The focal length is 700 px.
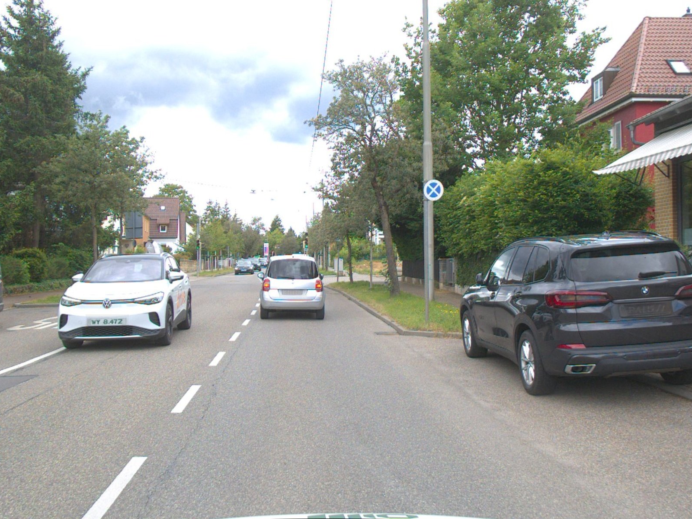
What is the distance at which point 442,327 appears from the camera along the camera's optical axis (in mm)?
14201

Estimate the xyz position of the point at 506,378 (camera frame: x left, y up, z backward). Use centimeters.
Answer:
(-210, -149, -925)

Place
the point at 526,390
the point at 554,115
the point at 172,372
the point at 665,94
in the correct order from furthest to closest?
the point at 665,94 > the point at 554,115 > the point at 172,372 > the point at 526,390

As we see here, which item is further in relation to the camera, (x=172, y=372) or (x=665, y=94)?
(x=665, y=94)

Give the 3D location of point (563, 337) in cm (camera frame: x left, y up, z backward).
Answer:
(-229, -78, -743)

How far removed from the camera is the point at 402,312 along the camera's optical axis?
17.2m

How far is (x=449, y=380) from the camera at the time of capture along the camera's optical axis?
9101 millimetres

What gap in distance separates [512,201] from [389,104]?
7001 millimetres

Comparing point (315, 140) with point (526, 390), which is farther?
point (315, 140)

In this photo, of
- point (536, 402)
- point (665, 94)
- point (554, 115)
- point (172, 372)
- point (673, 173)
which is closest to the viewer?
point (536, 402)

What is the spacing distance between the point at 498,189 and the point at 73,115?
83.8ft

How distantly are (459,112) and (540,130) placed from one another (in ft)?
10.2

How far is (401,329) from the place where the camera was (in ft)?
50.1

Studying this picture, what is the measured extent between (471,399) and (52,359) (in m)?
7.11

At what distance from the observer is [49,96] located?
35900 mm

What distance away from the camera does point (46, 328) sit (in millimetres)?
16582

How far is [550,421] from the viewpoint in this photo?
273 inches

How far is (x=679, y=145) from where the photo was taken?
530 inches

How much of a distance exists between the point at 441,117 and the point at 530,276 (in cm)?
1992

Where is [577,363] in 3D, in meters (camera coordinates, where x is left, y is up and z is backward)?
(-2.40, -1.02, -7.33)

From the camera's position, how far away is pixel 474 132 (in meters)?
32.7

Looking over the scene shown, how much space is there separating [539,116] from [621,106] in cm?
625

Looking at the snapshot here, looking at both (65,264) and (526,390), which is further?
(65,264)
